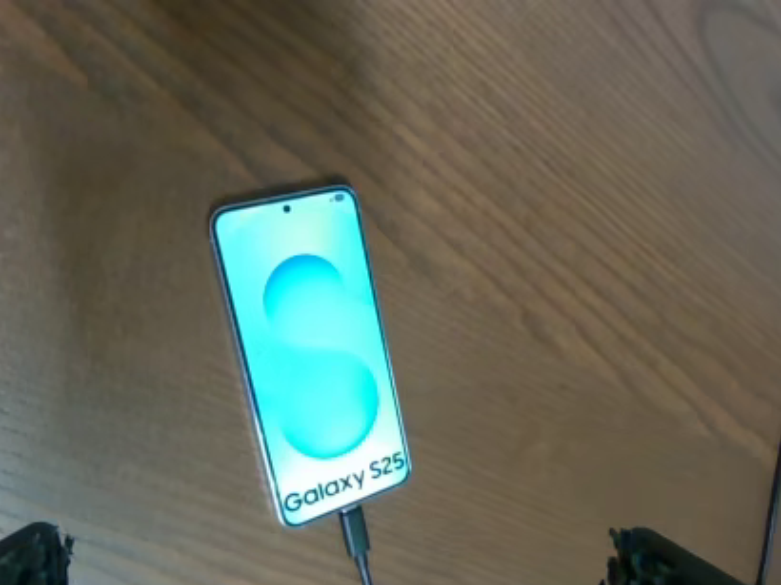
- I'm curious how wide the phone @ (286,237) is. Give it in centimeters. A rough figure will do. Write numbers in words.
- seven centimetres
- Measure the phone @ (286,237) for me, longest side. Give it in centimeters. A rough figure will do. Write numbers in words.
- fourteen centimetres
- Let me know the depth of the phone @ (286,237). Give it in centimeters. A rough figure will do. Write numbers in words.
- twenty-seven centimetres
